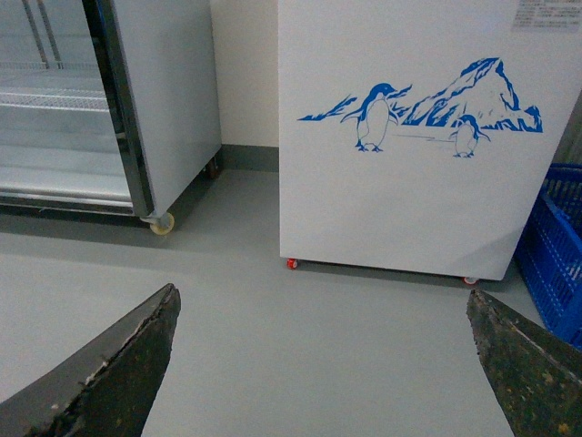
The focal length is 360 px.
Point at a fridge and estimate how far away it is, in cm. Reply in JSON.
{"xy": [425, 109], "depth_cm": 63.9}
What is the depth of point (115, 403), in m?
0.071
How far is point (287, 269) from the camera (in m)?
0.888
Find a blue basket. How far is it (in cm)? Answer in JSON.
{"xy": [548, 254], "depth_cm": 77.1}
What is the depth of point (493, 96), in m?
0.610
